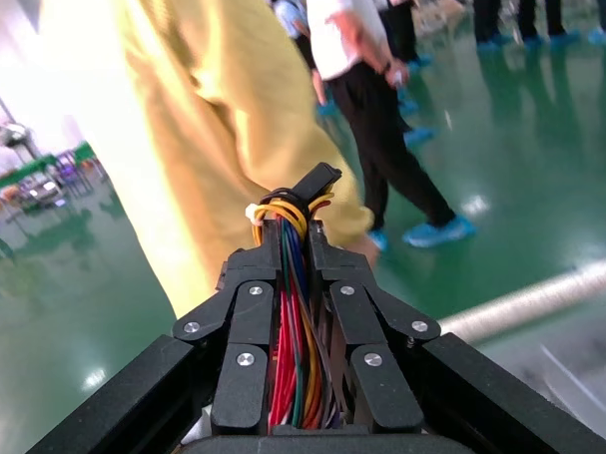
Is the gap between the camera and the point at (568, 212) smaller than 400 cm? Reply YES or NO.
YES
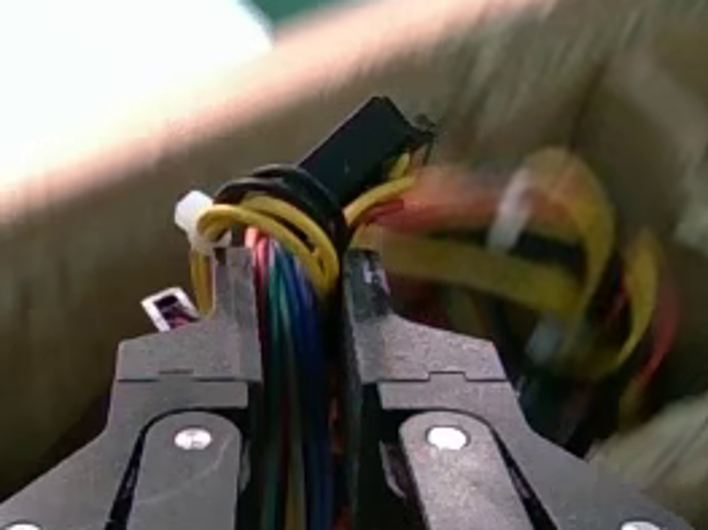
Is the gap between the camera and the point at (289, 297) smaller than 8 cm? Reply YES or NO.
NO
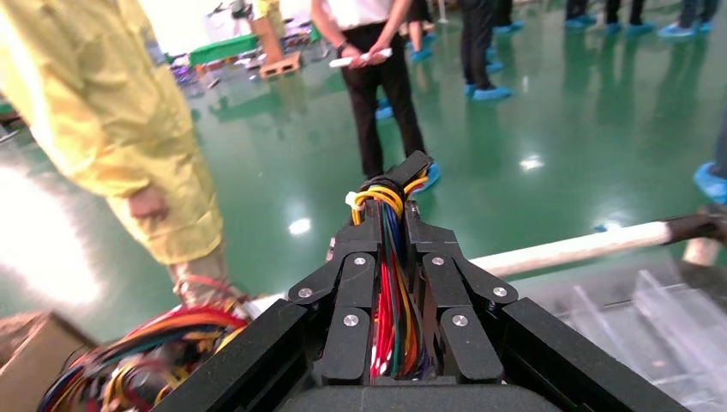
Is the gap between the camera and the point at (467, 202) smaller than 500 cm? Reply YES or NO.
YES
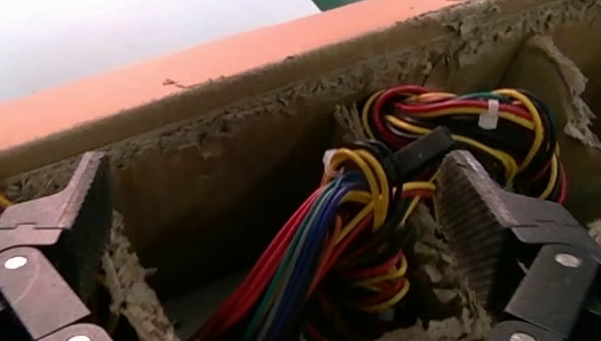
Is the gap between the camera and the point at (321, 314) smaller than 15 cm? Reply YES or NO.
NO
